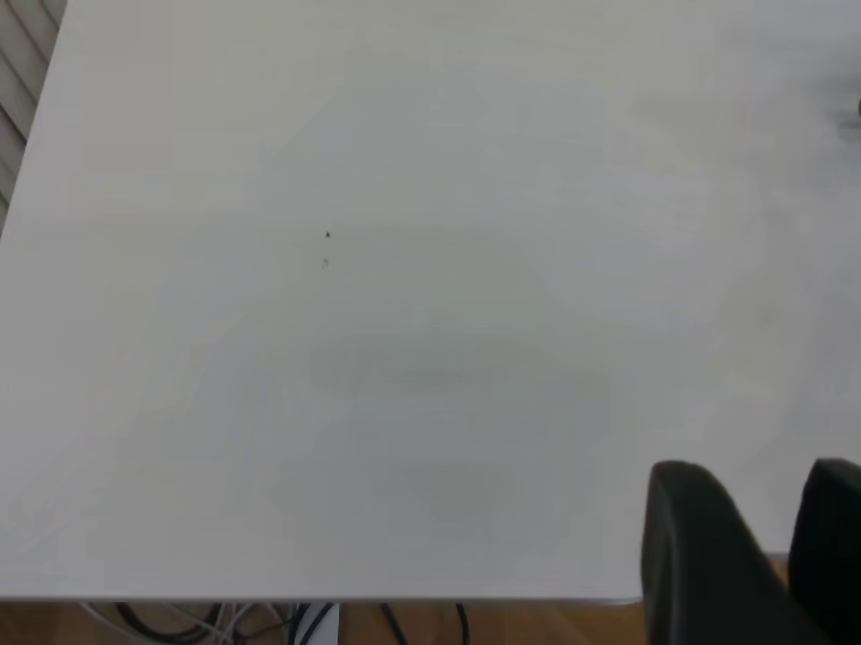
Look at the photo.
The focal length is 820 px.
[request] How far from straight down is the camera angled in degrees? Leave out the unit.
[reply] 27
